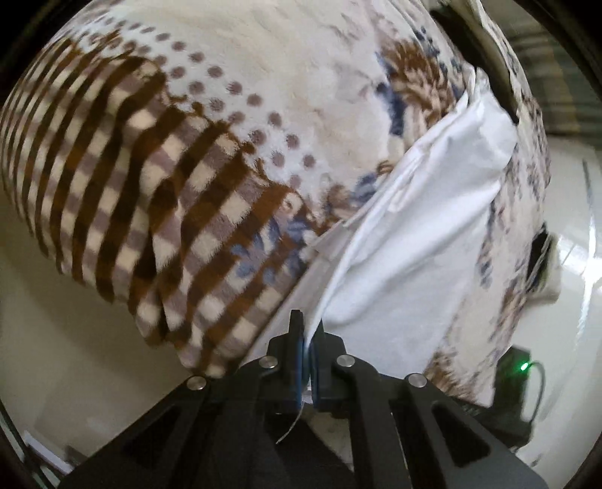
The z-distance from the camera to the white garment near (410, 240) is 18.9 centimeters.
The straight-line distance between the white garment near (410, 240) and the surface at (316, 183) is 10.1 centimeters.
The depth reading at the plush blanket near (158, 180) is 10.3 centimeters.
